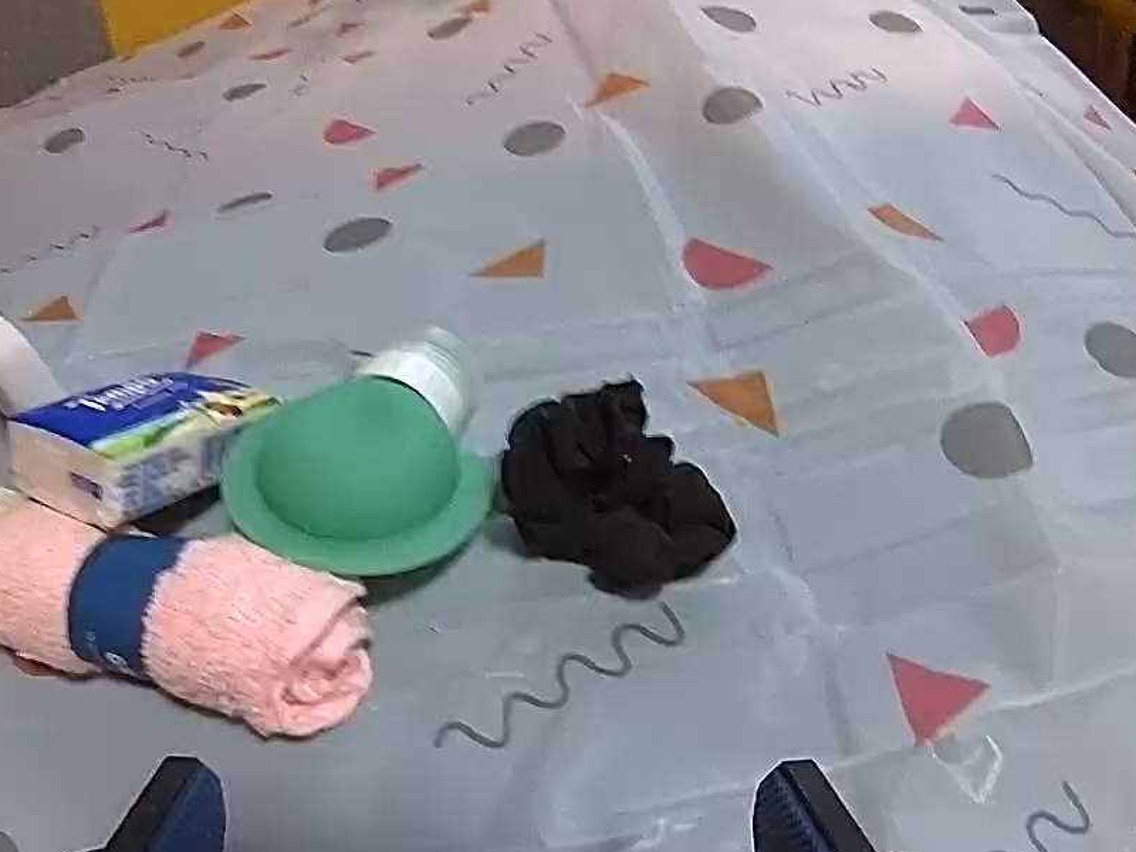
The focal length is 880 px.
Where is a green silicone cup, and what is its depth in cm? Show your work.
Pixel: (359, 474)
Endpoints: (287, 558), (431, 409)
Apparent size = sqrt((431 - 287)^2 + (558 - 409)^2) = 207 px
Actual size ≈ 5.7 cm
Depth = focal length * actual size / apparent size = 880 * 5.7 / 207 = 24.2 cm
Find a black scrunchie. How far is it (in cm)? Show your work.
Pixel: (615, 489)
Endpoints: (535, 405), (666, 584)
Apparent size = sqrt((666 - 535)^2 + (584 - 405)^2) = 222 px
Actual size ≈ 5.7 cm
Depth = focal length * actual size / apparent size = 880 * 5.7 / 222 = 22.6 cm
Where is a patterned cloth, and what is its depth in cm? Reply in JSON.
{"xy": [920, 283], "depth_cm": 27.5}
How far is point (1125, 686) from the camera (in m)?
0.183
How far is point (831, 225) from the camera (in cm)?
29.7
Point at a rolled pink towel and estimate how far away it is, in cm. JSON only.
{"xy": [210, 624], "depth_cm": 20.5}
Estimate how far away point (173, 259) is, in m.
0.391
